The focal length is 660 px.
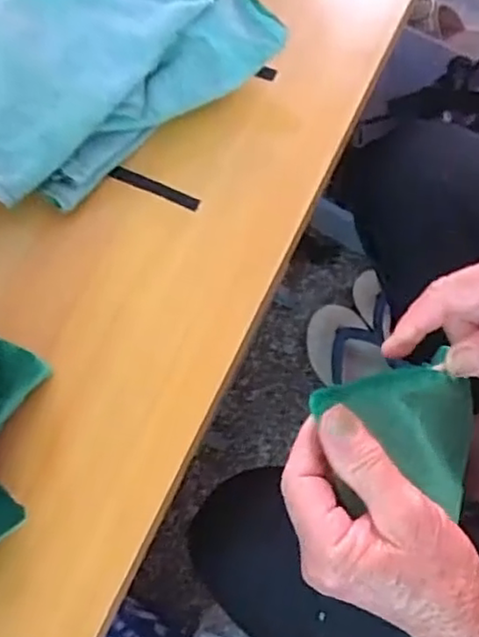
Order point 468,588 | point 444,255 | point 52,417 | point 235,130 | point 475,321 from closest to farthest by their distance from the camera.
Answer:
point 468,588
point 475,321
point 52,417
point 235,130
point 444,255

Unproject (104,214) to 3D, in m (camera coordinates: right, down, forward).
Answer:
(-0.084, -0.067, 0.460)

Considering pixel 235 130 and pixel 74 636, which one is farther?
pixel 235 130

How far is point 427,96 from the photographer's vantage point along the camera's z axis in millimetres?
789

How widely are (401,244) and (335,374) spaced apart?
1.114ft

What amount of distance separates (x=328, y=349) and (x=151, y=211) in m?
0.47

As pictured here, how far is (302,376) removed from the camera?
0.90 metres

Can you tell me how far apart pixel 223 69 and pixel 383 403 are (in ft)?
0.82

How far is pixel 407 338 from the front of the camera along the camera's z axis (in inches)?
13.47

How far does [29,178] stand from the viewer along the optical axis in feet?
1.48

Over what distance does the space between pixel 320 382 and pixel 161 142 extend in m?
0.49

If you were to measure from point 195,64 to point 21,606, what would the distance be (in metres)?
0.34

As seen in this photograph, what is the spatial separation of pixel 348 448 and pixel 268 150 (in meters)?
0.24

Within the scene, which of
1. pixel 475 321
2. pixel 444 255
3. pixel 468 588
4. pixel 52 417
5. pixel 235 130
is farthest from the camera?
pixel 444 255

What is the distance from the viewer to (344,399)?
32.1 cm

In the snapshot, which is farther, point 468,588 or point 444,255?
point 444,255

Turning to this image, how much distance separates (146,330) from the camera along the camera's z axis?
430 mm

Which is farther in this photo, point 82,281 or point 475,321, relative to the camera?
point 82,281

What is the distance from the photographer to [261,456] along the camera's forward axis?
2.855ft

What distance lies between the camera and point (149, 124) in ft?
1.50

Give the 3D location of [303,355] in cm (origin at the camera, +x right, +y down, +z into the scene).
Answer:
(9.5, 5.3, 91.2)

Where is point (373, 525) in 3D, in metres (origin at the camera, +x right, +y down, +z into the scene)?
(0.063, 0.097, 0.294)

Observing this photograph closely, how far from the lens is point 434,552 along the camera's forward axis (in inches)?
11.06
